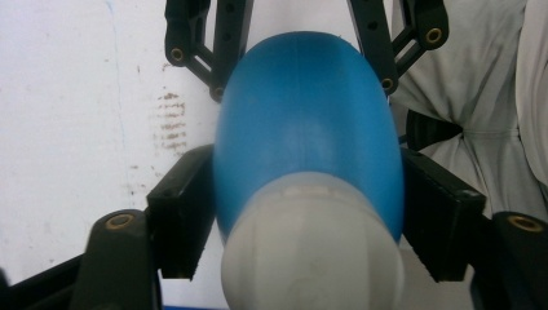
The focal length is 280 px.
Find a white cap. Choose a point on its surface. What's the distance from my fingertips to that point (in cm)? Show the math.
Where the fingertips would meet: at (298, 173), depth ≈ 11.4 cm
White cap: at (310, 256), depth ≈ 4.1 cm
Forward = object depth − fingertip depth = 4.1 − 11.4 = -7.3 cm
Right of the fingertips ≈ -0.4 cm
Down from the fingertips ≈ 0.7 cm
Distance = √(forward² + right² + down²) = √((-7.3)² + (-0.4)² + 0.7²) = 7.3 cm
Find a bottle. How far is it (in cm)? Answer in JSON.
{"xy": [306, 162], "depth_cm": 5.6}
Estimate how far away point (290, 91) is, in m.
0.07
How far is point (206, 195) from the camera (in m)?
0.10
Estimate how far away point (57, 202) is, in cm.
34.7
